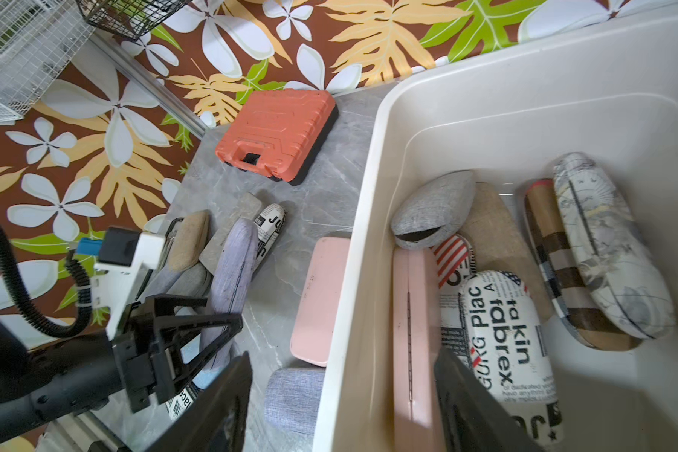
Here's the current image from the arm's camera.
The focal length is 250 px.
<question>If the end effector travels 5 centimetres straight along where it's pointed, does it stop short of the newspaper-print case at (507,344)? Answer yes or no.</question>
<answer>yes</answer>
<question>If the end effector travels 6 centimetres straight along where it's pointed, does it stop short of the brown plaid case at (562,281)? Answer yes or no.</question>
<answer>yes</answer>
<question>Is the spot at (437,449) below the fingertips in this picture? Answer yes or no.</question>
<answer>yes</answer>
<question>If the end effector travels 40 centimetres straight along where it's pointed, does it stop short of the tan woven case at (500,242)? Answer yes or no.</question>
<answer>no</answer>
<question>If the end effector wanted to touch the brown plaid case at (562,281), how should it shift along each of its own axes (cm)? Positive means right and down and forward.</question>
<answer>20.4, 5.7, 12.3</answer>
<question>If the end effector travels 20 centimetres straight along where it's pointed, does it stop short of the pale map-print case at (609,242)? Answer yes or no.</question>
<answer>no</answer>
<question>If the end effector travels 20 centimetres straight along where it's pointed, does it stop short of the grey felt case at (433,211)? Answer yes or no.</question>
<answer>no</answer>
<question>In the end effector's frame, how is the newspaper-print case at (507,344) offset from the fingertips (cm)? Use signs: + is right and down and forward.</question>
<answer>14.4, 9.1, 8.8</answer>
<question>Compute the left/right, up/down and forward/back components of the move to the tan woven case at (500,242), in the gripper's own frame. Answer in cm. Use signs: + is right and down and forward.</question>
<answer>17.6, 5.0, 17.6</answer>
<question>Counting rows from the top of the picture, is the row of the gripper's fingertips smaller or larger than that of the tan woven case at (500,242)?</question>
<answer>larger</answer>
